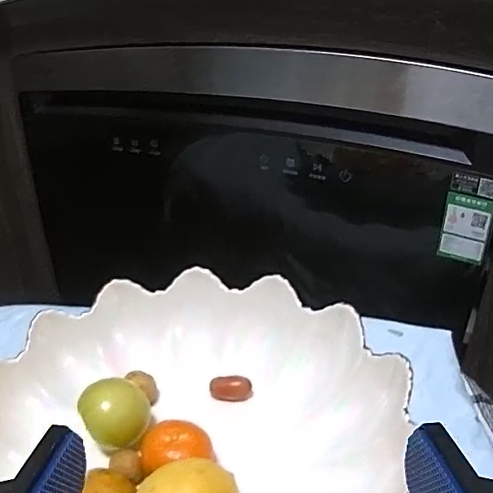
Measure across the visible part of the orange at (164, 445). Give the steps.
Actual size ≈ 4.3 cm
Opposite edges: (139, 451), (208, 435)
Apparent size = √((208 - 139)² + (451 - 435)²) = 71 px
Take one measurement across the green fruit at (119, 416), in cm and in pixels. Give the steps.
Actual size ≈ 4.6 cm
Opposite edges: (99, 379), (133, 443)
Apparent size = √((133 - 99)² + (443 - 379)²) = 72 px
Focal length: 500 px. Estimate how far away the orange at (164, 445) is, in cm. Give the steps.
Depth = focal length × actual size / apparent size = 500 × 4.3 / 71 = 30.3 cm
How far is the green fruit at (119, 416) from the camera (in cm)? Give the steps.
Depth = focal length × actual size / apparent size = 500 × 4.6 / 72 = 31.9 cm
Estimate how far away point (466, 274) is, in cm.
44.5
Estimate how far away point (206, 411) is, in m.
0.355
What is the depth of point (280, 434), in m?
0.334
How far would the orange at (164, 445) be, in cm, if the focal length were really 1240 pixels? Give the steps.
Depth = focal length × actual size / apparent size = 1240 × 4.3 / 71 = 75.1 cm
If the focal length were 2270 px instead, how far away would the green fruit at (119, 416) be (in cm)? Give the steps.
Depth = focal length × actual size / apparent size = 2270 × 4.6 / 72 = 145.0 cm
